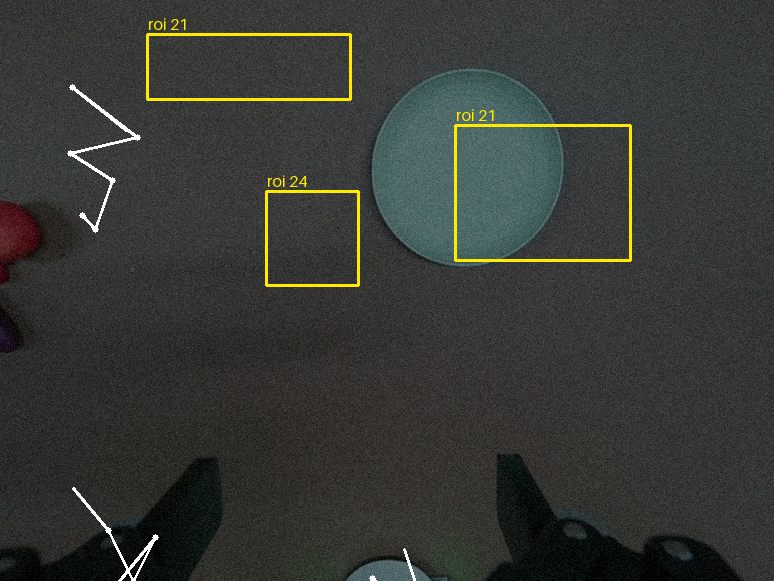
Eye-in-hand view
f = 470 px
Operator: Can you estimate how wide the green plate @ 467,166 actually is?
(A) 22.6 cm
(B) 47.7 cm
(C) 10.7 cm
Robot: (A) 22.6 cm
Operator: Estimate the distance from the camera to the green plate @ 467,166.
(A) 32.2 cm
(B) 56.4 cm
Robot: (B) 56.4 cm
